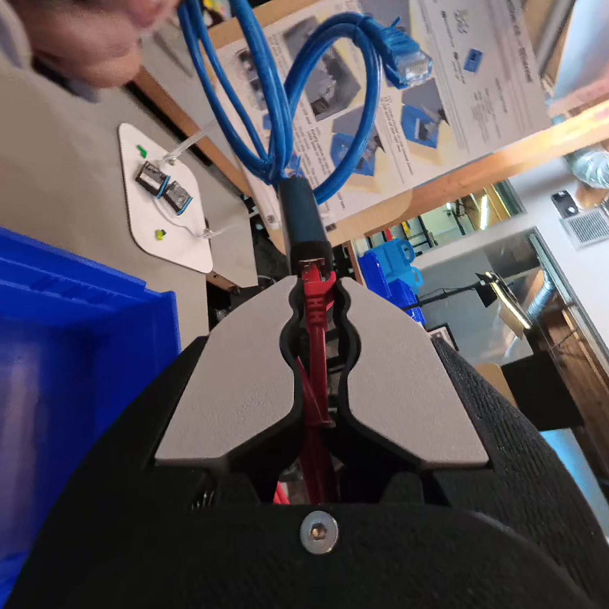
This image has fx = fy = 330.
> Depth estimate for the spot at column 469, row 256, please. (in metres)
Approximately 3.879 metres.
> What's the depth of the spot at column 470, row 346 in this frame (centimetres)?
Approximately 362.7 centimetres.
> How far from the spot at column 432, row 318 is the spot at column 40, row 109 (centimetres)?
About 399.3 centimetres apart.
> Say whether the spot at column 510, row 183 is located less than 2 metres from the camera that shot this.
No.
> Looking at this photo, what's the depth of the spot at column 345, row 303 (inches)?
It's roughly 4.3 inches from the lens.
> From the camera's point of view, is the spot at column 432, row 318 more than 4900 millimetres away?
No.
